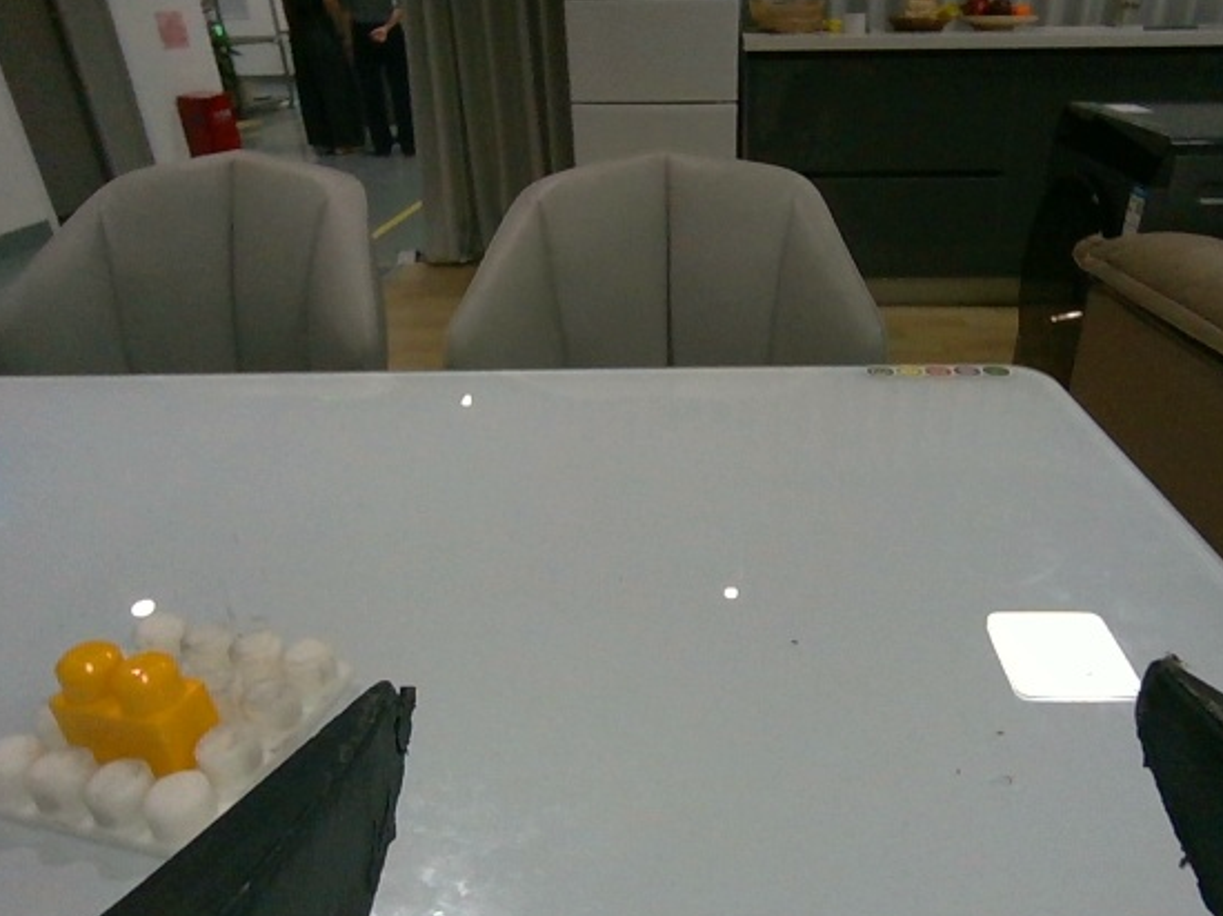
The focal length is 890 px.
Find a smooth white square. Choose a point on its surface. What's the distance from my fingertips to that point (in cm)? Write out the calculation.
Where the fingertips would meet: at (733, 692), depth ≈ 10.0 cm
Smooth white square: at (1061, 652), depth ≈ 51.0 cm
Forward = object depth − fingertip depth = 51.0 − 10.0 = 41.0 cm
Right of the fingertips ≈ 22.2 cm
Down from the fingertips ≈ 7.0 cm
Distance = √(forward² + right² + down²) = √(41.0² + 22.2² + 7.0²) = 47.1 cm
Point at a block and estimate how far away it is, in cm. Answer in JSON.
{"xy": [132, 708], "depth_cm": 40.0}
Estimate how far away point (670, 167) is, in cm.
101.8
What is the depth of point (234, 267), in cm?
105.9
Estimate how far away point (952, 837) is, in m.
0.401
